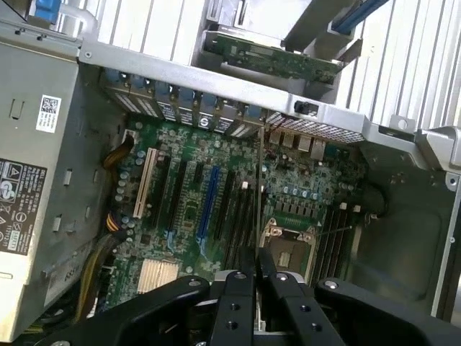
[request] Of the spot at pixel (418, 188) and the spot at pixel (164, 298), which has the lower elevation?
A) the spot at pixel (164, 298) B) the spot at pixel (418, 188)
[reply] B
